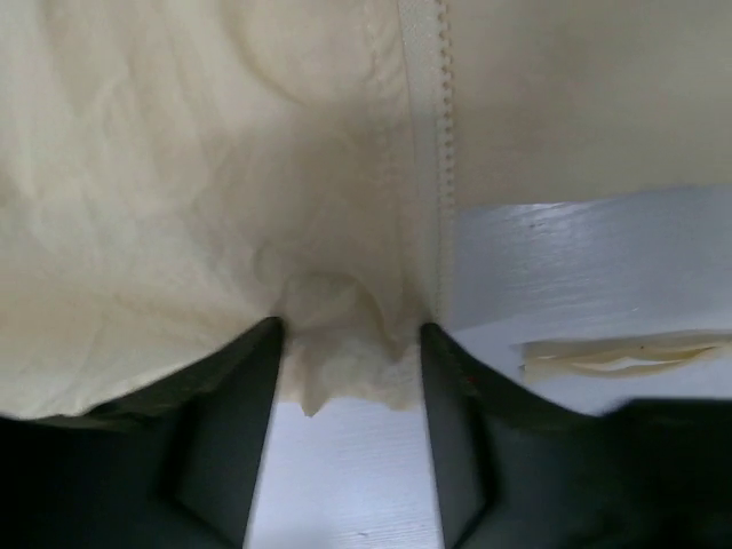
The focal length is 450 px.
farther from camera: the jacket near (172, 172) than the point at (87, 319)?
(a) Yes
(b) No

b

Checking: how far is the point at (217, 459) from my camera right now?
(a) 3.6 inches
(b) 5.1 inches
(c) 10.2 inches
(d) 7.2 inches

a

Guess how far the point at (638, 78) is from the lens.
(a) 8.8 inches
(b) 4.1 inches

b

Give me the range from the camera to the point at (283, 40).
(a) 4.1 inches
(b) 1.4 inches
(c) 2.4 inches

a

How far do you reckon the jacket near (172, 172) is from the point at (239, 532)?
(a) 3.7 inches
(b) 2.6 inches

a

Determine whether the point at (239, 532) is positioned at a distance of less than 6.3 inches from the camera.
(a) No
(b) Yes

b

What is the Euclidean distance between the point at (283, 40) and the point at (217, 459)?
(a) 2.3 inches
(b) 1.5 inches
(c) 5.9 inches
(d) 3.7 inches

d

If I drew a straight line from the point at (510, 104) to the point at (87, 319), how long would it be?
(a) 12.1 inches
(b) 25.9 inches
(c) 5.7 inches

c

